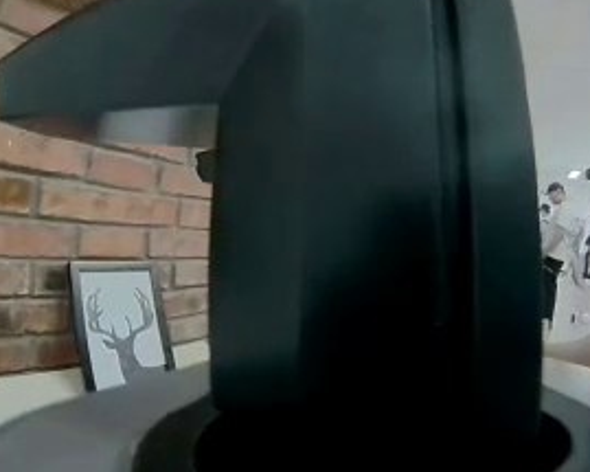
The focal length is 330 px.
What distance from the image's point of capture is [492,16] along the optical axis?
0.050 meters

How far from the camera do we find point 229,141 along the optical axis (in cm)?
7.3

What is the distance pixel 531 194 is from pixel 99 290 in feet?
1.929

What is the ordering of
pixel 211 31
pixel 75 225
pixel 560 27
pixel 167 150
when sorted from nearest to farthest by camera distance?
pixel 211 31
pixel 75 225
pixel 167 150
pixel 560 27

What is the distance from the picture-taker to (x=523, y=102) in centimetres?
4.9

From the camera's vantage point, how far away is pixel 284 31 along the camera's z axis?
6.6 centimetres

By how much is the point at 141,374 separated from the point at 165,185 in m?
0.314

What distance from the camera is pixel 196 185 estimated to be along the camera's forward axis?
2.115 feet

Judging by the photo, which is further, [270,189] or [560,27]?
[560,27]

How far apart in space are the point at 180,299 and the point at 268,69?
0.664 meters

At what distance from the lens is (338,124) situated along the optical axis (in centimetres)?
6.1

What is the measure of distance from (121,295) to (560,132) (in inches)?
187.58

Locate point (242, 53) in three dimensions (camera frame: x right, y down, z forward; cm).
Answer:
(-1.4, -4.2, 7.2)

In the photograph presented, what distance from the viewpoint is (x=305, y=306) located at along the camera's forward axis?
0.066 meters

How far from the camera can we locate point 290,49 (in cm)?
6.6

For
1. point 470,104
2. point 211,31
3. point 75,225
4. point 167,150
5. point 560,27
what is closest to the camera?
point 470,104

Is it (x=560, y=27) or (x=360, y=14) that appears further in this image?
(x=560, y=27)

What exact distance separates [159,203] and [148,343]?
23.6 cm

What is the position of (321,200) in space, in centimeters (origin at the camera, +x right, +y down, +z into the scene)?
(0.5, -0.7, 6.4)

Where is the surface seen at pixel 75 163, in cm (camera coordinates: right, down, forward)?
(-33.3, -9.6, 46.9)

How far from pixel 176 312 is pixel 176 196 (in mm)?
228

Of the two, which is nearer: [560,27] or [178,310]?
[178,310]

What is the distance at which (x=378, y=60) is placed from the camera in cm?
5.8
